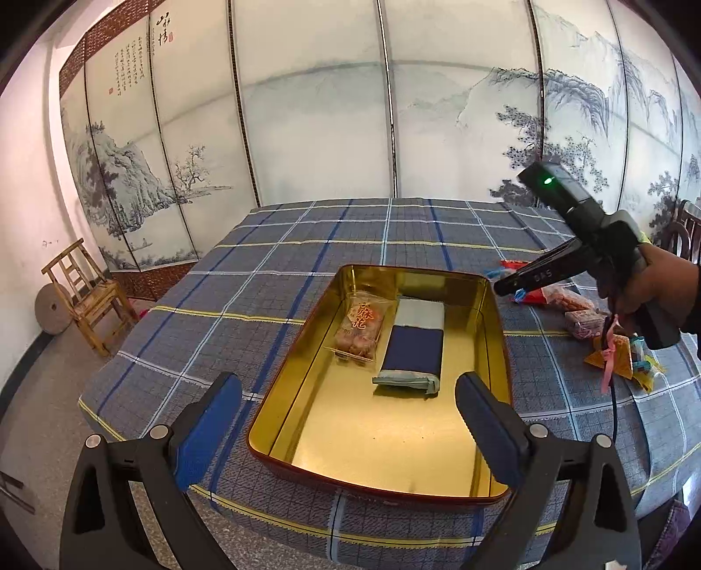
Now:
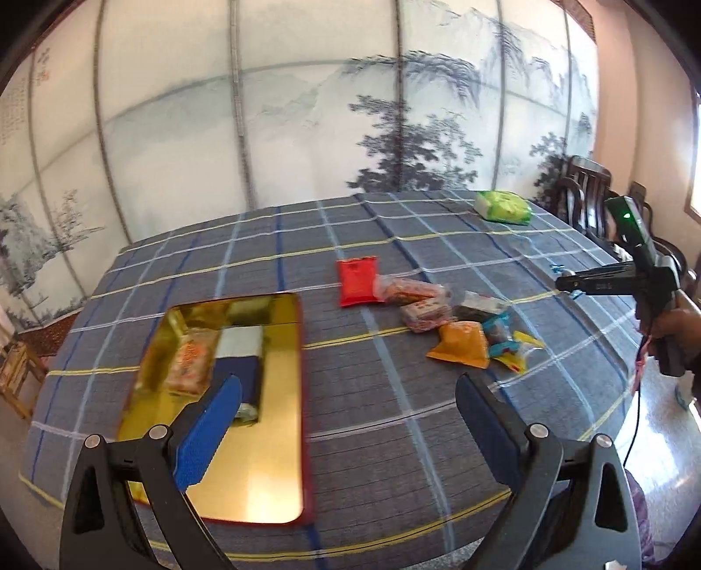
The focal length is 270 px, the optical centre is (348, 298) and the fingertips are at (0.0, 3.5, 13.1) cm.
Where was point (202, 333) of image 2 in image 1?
[372, 299]
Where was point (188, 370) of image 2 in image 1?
[362, 332]
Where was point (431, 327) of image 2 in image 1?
[588, 335]
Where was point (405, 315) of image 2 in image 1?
[570, 320]
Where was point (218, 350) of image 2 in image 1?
[397, 317]
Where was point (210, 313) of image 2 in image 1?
[380, 281]
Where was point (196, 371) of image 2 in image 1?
[372, 335]
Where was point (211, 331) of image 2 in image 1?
[381, 298]
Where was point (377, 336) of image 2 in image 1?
[544, 335]
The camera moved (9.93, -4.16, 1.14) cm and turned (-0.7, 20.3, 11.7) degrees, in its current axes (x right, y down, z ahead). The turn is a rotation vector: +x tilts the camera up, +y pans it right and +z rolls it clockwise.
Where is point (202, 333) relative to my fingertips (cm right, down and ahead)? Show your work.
Same point in image 1: (372, 299)
Lens distortion: too large to triangulate
Depth ≈ 29.8 cm
Right of the camera ≈ -18.1 cm
Down from the camera ≈ 4.4 cm
Offset = (right, down, depth) - fingertips = (-18.1, 4.4, 29.8) - (0.0, 3.5, 13.1) = (-18.1, 0.9, 16.7) cm
Would closing now pinch that exact spot? no
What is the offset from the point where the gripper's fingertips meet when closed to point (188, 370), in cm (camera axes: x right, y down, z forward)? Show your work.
Same point in image 1: (362, 332)
Lens distortion: too large to triangulate
Depth ≈ 24.9 cm
Right of the camera ≈ -17.5 cm
Down from the camera ≈ 7.8 cm
Offset = (right, down, depth) - fingertips = (-17.5, 7.8, 24.9) - (0.0, 3.5, 13.1) = (-17.5, 4.3, 11.8) cm
Would closing now pinch that exact spot? no
